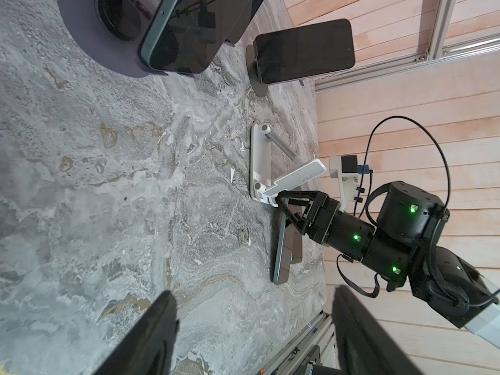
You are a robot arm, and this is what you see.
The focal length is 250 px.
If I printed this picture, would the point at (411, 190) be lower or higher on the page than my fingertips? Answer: Higher
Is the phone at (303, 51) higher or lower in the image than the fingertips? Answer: Higher
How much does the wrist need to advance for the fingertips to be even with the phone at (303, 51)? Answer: Approx. 13.6 in
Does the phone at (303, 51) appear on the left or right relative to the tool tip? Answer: Right
